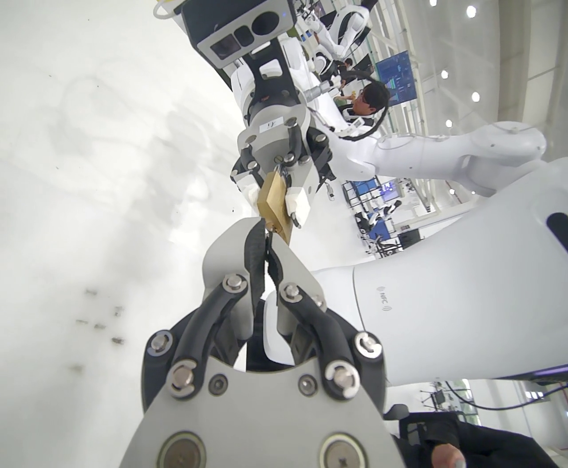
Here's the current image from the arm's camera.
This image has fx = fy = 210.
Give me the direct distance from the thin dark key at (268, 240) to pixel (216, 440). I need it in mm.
Around 88 millimeters.
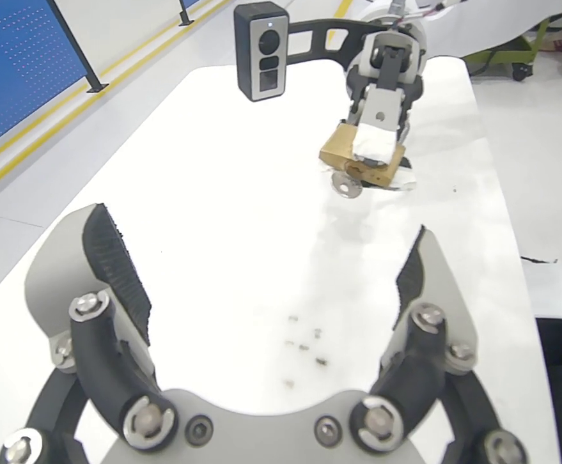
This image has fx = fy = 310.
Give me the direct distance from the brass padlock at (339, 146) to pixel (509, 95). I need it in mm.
Around 1858 millimeters.
